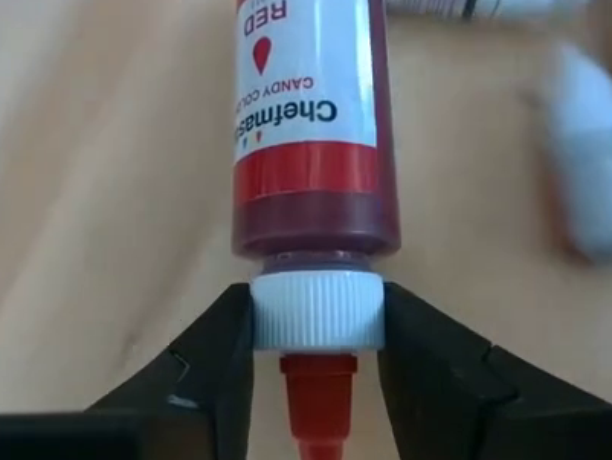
Could you estimate how far the red food coloring bottle at (310,124) is from the camera? Give it in inches. Just the number.
=> 3.8
How much more depth does the spot at (443,306) have than the spot at (234,404)? Give it in inches. Just the number.
=> 1.6
Is the spot at (431,356) nearer the camera than the spot at (499,242) is? Write 1 for yes and 0 for no.
=> 1
Which object lies further away from the lens, the spot at (473,109) or the spot at (441,330)?
=> spot at (473,109)
Estimate how far from the lens the spot at (244,205) is. Give it in inches. Just the number.
=> 3.9
How far is the spot at (499,242) located from the red food coloring bottle at (310,124)? Give it in inches. Just the number.
=> 2.2
